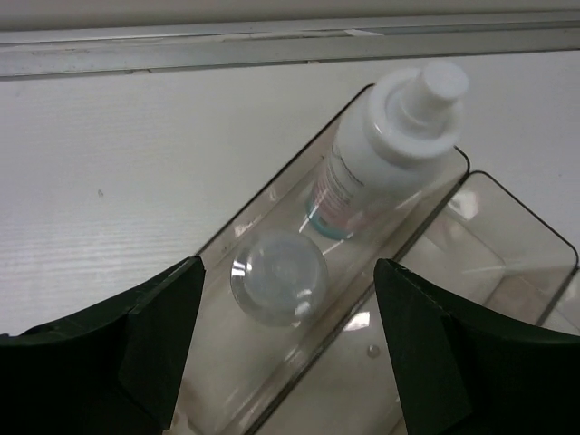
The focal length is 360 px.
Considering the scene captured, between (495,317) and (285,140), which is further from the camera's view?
(285,140)

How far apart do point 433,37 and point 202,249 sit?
27.0 cm

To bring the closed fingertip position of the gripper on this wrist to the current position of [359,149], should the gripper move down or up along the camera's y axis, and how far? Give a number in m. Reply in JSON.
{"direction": "up", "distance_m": 0.045}

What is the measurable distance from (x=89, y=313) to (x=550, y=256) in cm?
24.1

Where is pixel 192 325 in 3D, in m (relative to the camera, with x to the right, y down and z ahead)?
(-0.037, 0.043, 0.138)

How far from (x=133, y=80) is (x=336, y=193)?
0.627ft

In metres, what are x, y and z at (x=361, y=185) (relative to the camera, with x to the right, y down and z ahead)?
(0.030, -0.012, 0.142)

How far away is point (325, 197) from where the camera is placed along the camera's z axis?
0.187 metres

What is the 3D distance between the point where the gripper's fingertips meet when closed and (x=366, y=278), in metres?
0.108

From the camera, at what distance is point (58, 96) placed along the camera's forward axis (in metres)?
0.257

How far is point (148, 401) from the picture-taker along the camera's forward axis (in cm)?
9.6

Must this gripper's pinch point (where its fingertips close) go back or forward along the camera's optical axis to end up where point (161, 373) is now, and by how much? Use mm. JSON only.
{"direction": "back", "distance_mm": 43}

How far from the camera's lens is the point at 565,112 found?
28.9 centimetres

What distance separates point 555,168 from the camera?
0.906 feet

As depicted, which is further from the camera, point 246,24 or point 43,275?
point 246,24

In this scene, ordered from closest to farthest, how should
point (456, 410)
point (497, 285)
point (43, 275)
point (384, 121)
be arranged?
point (456, 410), point (384, 121), point (43, 275), point (497, 285)

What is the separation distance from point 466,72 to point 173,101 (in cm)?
23.5

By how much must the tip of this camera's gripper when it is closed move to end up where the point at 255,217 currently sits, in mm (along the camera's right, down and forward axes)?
(-22, -20, 98)

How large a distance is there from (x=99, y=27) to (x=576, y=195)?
0.401m

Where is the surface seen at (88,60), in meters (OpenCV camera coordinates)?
(-0.154, -0.121, 0.274)

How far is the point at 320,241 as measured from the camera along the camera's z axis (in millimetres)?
247

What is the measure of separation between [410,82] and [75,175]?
229 mm

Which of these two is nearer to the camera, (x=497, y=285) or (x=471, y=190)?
(x=471, y=190)

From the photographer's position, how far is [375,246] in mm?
249

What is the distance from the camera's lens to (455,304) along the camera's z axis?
9.2cm

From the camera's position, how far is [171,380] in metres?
0.115

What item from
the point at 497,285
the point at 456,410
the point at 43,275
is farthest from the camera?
the point at 497,285
